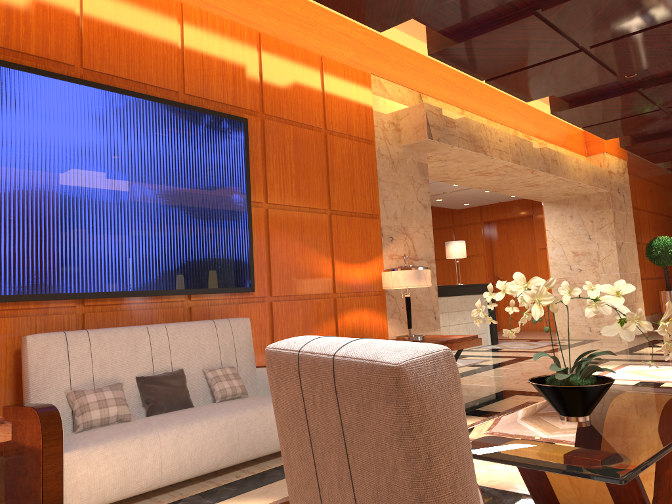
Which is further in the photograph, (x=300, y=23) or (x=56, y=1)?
(x=300, y=23)

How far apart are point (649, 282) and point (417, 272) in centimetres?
1041

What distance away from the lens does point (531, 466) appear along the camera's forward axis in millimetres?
1818

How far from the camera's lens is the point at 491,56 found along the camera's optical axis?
5.66 m

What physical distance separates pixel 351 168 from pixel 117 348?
10.1 ft

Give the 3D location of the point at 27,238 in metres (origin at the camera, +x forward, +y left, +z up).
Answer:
(3.49, 1.85, -0.06)

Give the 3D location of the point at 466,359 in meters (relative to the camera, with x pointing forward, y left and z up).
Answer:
(8.88, -1.99, -1.99)

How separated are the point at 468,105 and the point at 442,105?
0.65 metres

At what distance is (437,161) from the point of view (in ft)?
25.0

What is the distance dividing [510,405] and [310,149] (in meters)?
2.96

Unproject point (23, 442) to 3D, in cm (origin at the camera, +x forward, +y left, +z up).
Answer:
(293, 157, -108)

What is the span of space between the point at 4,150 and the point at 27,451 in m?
1.73

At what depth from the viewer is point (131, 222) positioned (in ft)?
13.1

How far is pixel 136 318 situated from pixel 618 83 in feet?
19.7

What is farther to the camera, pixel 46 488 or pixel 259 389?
pixel 259 389

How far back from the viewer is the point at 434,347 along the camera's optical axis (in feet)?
2.97

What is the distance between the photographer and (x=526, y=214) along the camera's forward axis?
13.4m

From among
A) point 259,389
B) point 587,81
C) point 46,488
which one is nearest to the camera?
point 46,488

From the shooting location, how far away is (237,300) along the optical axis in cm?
468

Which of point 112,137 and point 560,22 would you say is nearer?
point 112,137

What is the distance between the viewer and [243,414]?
12.1 ft

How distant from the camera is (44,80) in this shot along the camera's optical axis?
3.69 metres

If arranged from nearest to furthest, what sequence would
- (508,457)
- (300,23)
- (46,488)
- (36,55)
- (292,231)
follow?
(508,457) → (46,488) → (36,55) → (292,231) → (300,23)
